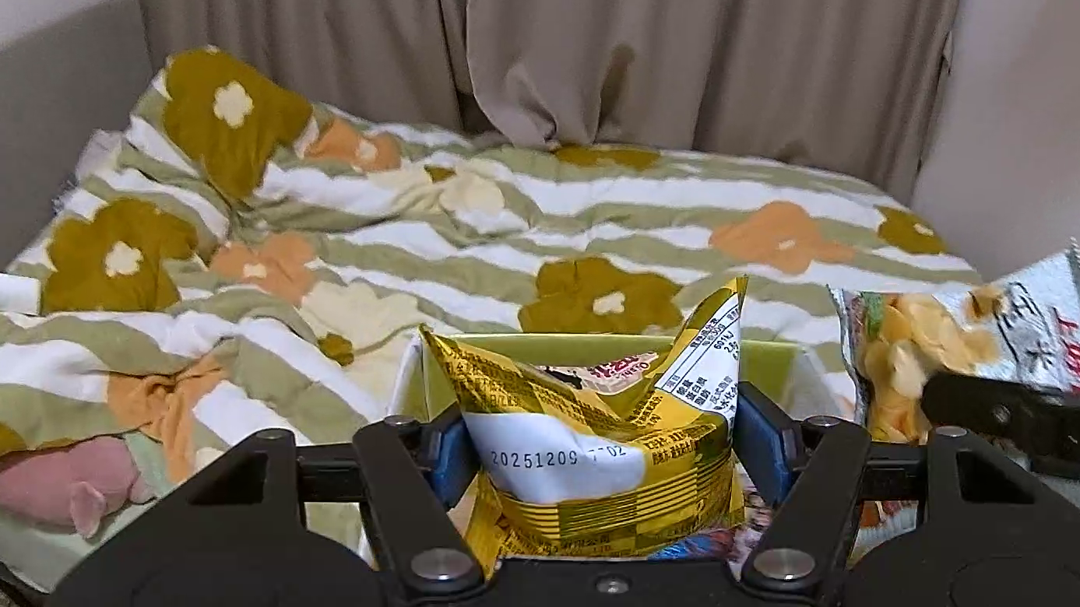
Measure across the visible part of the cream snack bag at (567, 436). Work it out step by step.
Physical span ≈ 5.4 cm
Endpoints: (477, 451), (735, 409)
Apparent span = √((735 - 477)² + (451 - 409)²) = 261 px
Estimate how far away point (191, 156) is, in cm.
81.4
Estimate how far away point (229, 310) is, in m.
0.624
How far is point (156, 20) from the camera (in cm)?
98.8
